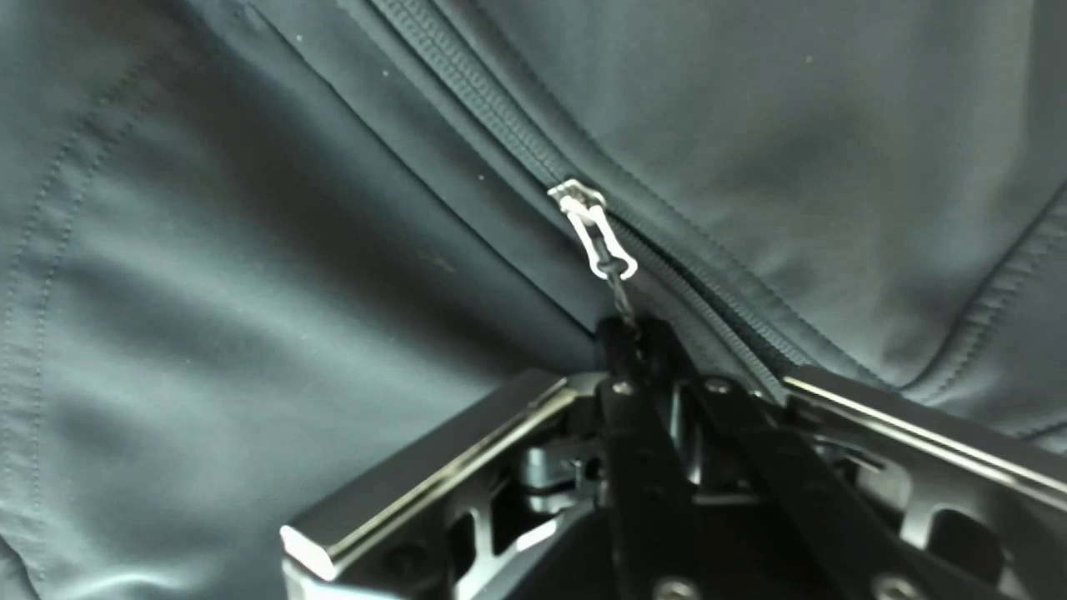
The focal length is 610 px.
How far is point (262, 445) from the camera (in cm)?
18.5
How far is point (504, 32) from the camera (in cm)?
15.1
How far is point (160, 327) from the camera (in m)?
0.17
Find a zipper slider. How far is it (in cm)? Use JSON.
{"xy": [583, 202], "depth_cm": 16.4}
